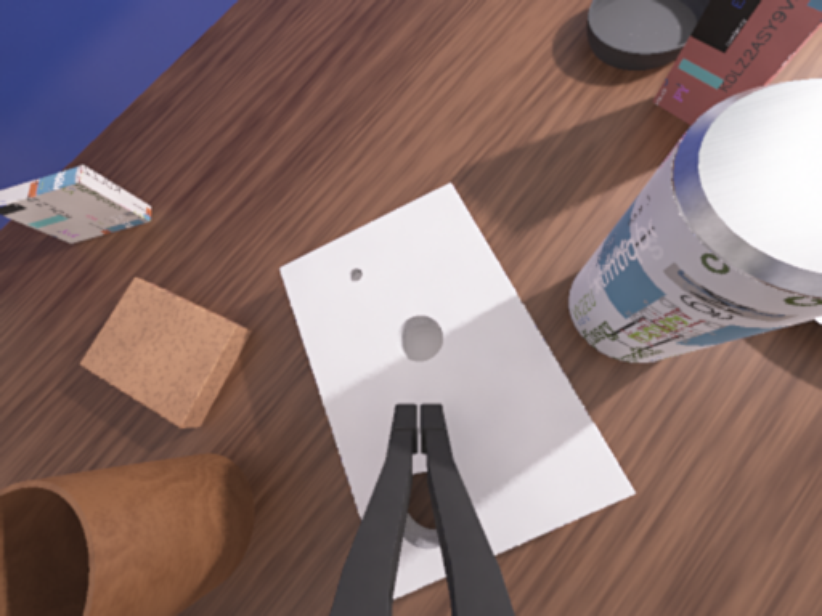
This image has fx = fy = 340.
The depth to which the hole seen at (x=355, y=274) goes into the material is 0.7 cm.
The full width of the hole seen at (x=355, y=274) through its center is 0.9 cm.
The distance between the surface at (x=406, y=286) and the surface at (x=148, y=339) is 18.8 cm.
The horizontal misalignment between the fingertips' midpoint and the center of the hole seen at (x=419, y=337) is 4.2 cm.
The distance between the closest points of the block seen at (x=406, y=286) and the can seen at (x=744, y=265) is 2.5 cm.
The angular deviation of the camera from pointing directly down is 20°.
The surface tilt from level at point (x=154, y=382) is 0°.
